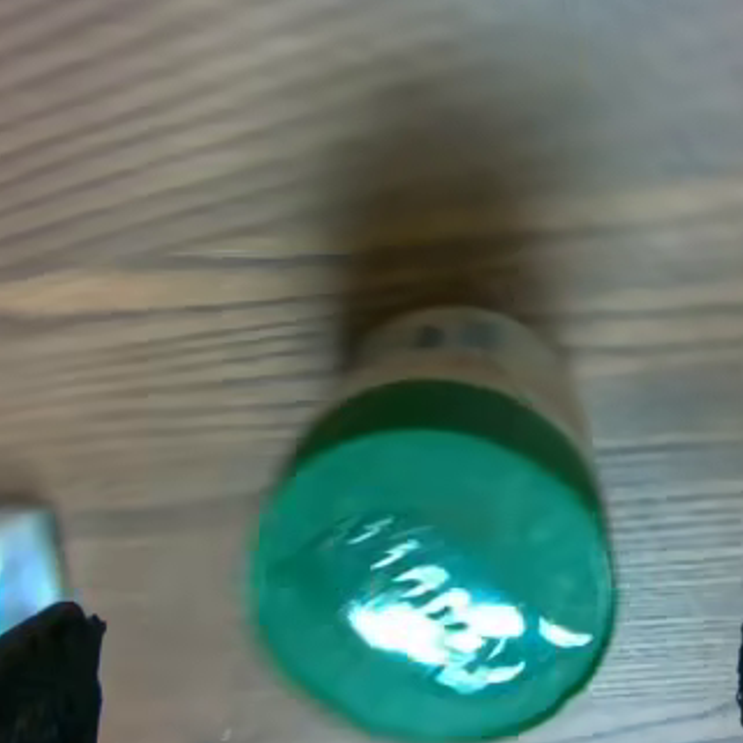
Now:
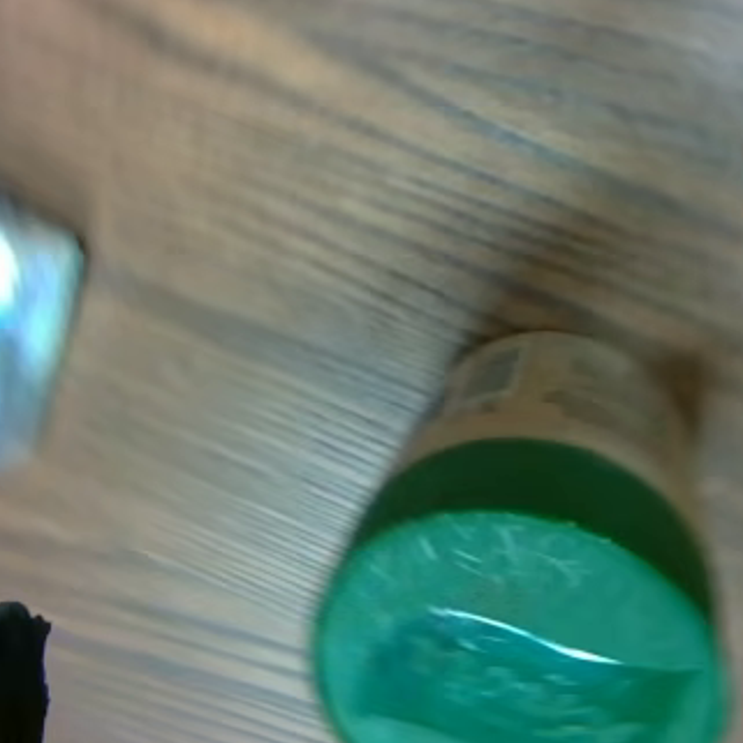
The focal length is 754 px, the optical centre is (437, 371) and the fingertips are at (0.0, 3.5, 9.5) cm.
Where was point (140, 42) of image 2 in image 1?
[6, 332]
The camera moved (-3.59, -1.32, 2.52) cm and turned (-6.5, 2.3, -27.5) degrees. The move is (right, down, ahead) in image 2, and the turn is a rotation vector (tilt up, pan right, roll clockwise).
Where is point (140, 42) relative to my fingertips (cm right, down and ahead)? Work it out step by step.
Same point in image 1: (6, 332)
Lens distortion: small
With the camera's turn undone = (6, 332) rotated by (6.5, -2.3, 27.5) degrees = (45, 33)
Parallax in x = 45 - 140 = -95 px
Pixels from centre = 45 - 437 = -392 px
Depth = (focal length * move right - pixels from centre * move ahead) / parallax = (754 * (-3.59) - (-392) * 2.52) / (-95) = (-2706.86 - (-987.84)) / (-95) = -1719.02 / (-95) = 18.1 cm
Right of the camera = (x - centre x) * depth / focal length = (140 - 437) * 18.1 / 754 = -7.1 cm
Down from the camera = (y - centre y) * depth / focal length = (42 - 371) * 18.1 / 754 = -7.9 cm
Offset = (right, down, depth) - fingertips = (-7.1, -7.9, 18.1) - (0.0, 3.5, 9.5) = (-7.1, -11.4, 8.6) cm
Between the fingers? no
